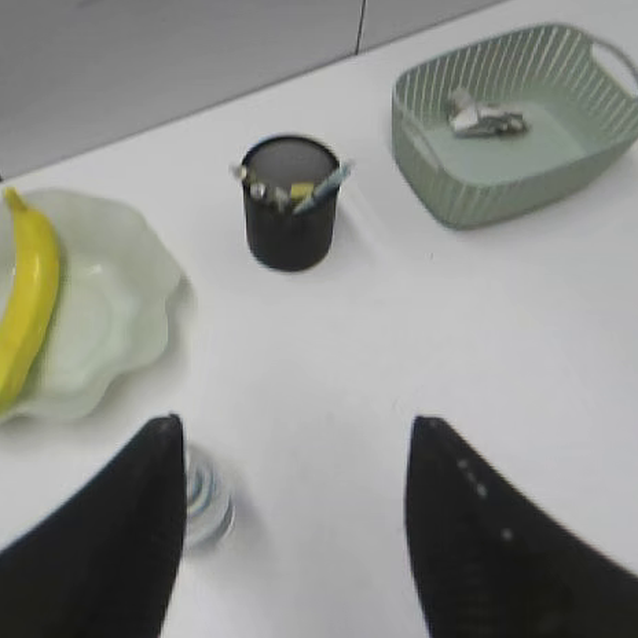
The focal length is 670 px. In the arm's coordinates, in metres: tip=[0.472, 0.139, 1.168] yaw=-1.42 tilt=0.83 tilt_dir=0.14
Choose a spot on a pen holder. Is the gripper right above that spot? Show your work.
Pen holder: at (288, 242)
Where the gripper would land: (276, 586)
Error right in the image ≈ 0.006 m
Error up in the image ≈ 0.257 m
Image right, in the arm's axes = (cos(yaw), sin(yaw)) = (cos(-1.42), sin(-1.42)) = (0.150, -0.989)
Image up, in the arm's axes = (-sin(yaw), cos(yaw)) = (0.989, 0.150)
Move = error right · image right + error up · image up = 0.006 · (0.150, -0.989) + 0.257 · (0.989, 0.150) = (0.255, 0.033) m
Goal = tip + move = (0.472, 0.139) + (0.255, 0.033) = (0.727, 0.172) m
Distance to move = √(0.255² + 0.033²) = 0.257 m
Lined up (within 0.02 m)? 0.257 ≥ 0.02, so no
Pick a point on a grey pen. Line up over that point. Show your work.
Grey pen: at (343, 171)
Where the gripper would land: (276, 586)
Error right in the image ≈ 0.045 m
Error up in the image ≈ 0.278 m
Image right, in the arm's axes = (cos(yaw), sin(yaw)) = (cos(-1.42), sin(-1.42)) = (0.150, -0.989)
Image up, in the arm's axes = (-sin(yaw), cos(yaw)) = (0.989, 0.150)
Move = error right · image right + error up · image up = 0.045 · (0.150, -0.989) + 0.278 · (0.989, 0.150) = (0.282, -0.003) m
Goal = tip + move = (0.472, 0.139) + (0.282, -0.003) = (0.754, 0.136) m
Distance to move = √(0.282² + (-0.003)²) = 0.282 m
Lined up to begin with (within 0.02 m)? 0.282 ≥ 0.02, so no
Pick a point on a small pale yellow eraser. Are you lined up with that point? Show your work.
Small pale yellow eraser: at (300, 190)
Where the gripper would land: (276, 586)
Error right in the image ≈ 0.015 m
Error up in the image ≈ 0.284 m
Image right, in the arm's axes = (cos(yaw), sin(yaw)) = (cos(-1.42), sin(-1.42)) = (0.150, -0.989)
Image up, in the arm's axes = (-sin(yaw), cos(yaw)) = (0.989, 0.150)
Move = error right · image right + error up · image up = 0.015 · (0.150, -0.989) + 0.284 · (0.989, 0.150) = (0.283, 0.028) m
Goal = tip + move = (0.472, 0.139) + (0.283, 0.028) = (0.755, 0.167) m
Distance to move = √(0.283² + 0.028²) = 0.284 m
Lined up (within 0.02 m)? 0.284 ≥ 0.02, so no
